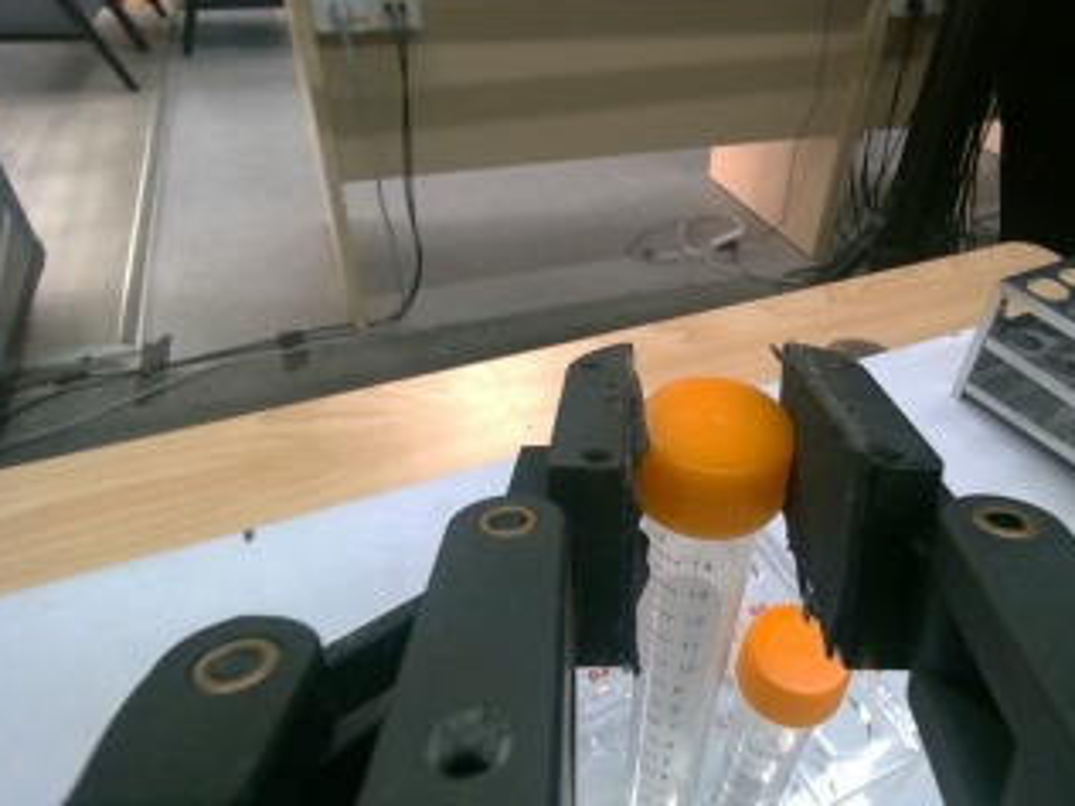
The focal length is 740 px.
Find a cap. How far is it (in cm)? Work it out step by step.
Position in the image: (790, 678)
Edge pixels: (756, 620), (819, 722)
Apparent size = sqrt((819 - 756)^2 + (722 - 620)^2) = 120 px
Physical size: about 2.1 cm
Depth = focal length * physical size / apparent size = 740 * 2.1 / 120 = 12.9 cm
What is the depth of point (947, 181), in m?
1.430
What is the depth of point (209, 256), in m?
1.788
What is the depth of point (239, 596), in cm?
27.9
